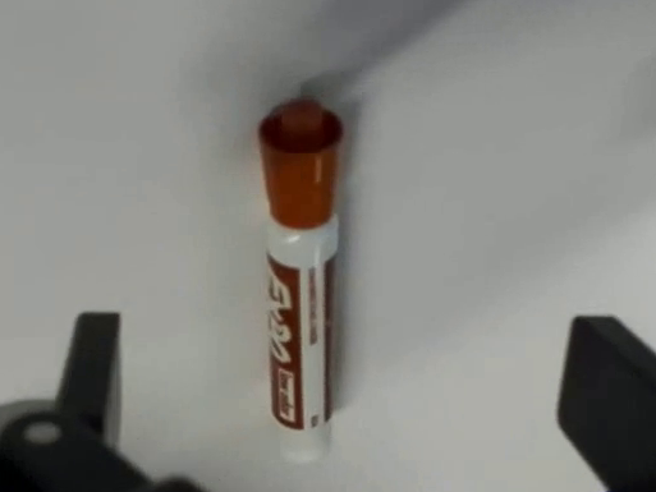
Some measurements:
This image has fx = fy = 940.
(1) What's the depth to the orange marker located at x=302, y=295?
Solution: About 0.240 m
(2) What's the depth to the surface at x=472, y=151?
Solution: About 0.233 m
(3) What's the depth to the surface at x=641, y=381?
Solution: About 0.145 m
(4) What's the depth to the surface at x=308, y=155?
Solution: About 0.206 m
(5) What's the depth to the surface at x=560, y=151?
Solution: About 0.238 m
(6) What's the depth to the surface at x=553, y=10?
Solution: About 0.210 m
